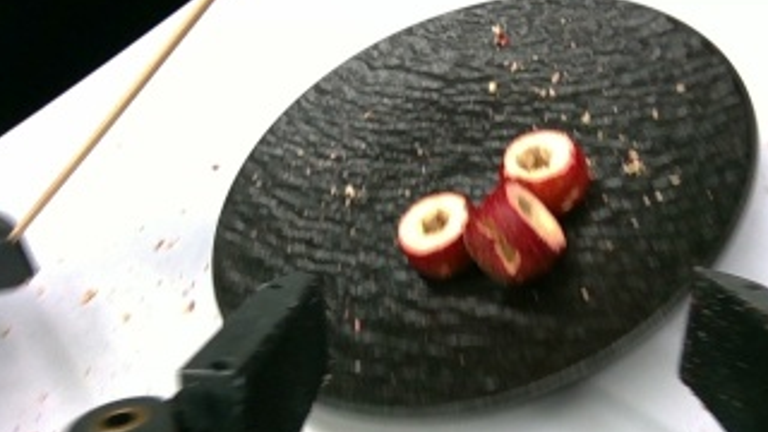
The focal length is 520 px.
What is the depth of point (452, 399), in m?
0.14
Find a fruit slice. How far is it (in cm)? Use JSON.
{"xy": [543, 157], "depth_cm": 17.9}
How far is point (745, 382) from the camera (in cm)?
8.0
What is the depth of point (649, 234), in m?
0.16
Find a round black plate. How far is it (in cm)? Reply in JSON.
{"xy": [394, 133], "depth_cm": 23.8}
